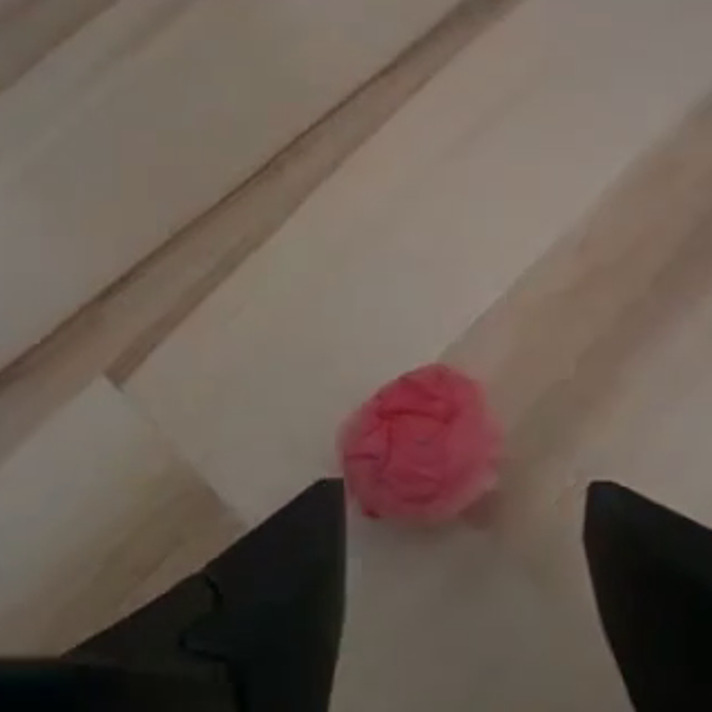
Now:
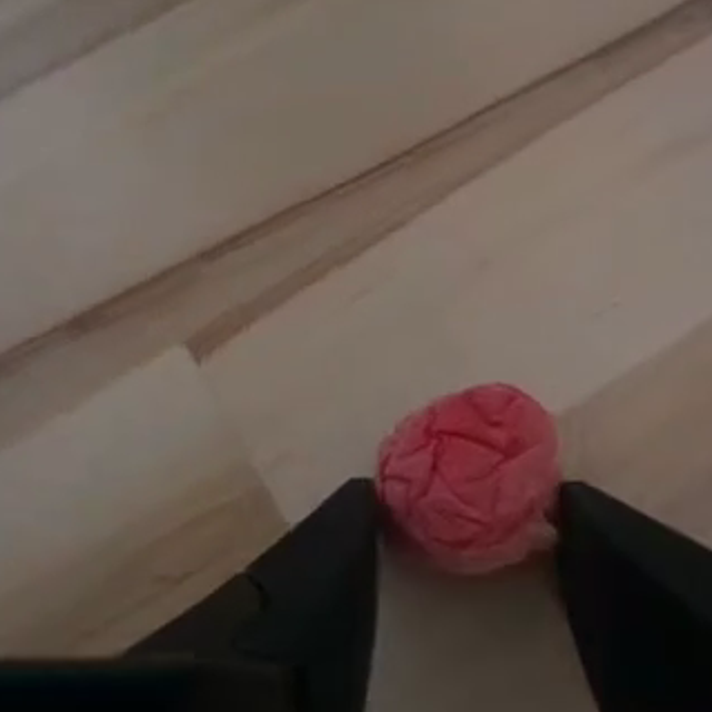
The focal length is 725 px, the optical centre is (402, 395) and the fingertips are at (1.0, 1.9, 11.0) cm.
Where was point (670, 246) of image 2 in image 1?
[491, 209]
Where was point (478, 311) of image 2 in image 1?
[350, 295]
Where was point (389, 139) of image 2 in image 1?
[244, 162]
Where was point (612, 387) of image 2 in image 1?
[468, 332]
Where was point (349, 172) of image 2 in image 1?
[213, 198]
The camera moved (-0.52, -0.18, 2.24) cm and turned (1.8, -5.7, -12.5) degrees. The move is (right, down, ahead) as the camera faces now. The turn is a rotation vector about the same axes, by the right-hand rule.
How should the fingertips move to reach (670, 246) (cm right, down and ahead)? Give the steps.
Same point in image 1: (491, 209)
Lens distortion: small
Corrected for the turn = (491, 209) rotated by (-1.8, 5.7, 12.5) degrees = (600, 261)
Disparity in x = 600 - 670 = -70 px
Pixels from centre = 600 - 402 = 198 px
Depth = (focal length × move right - pixels from centre × move ahead) / disparity = (725 × (-0.52) - 198 × 2.24) / (-70) = (-377 - 443.52) / (-70) = -820.52 / (-70) = 11.7 cm
Right of the camera = (x - centre x) × depth / focal length = (670 - 402) × 11.7 / 725 = 4.3 cm
Down from the camera = (y - centre y) × depth / focal length = (246 - 395) × 11.7 / 725 = -2.4 cm
Offset = (right, down, depth) - fingertips = (4.3, -2.4, 11.7) - (1.0, 1.9, 11.0) = (3.3, -4.3, 0.7) cm
Between the fingers? no
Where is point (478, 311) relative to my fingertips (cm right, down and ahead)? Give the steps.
Same point in image 1: (350, 295)
Lens distortion: small
Corrected for the turn = (350, 295) rotated by (-1.8, 5.7, 12.5) degrees = (442, 317)
Disparity in x = 442 - 478 = -36 px
Pixels from centre = 442 - 402 = 40 px
Depth = (focal length × move right - pixels from centre × move ahead) / disparity = (725 × (-0.52) - 40 × 2.24) / (-36) = (-377 - 89.6) / (-36) = -466.6 / (-36) = 13.0 cm
Right of the camera = (x - centre x) × depth / focal length = (478 - 402) × 13.0 / 725 = 1.4 cm
Down from the camera = (y - centre y) × depth / focal length = (311 - 395) × 13.0 / 725 = -1.5 cm
Offset = (right, down, depth) - fingertips = (1.4, -1.5, 13.0) - (1.0, 1.9, 11.0) = (0.4, -3.4, 2.0) cm
Between the fingers? no
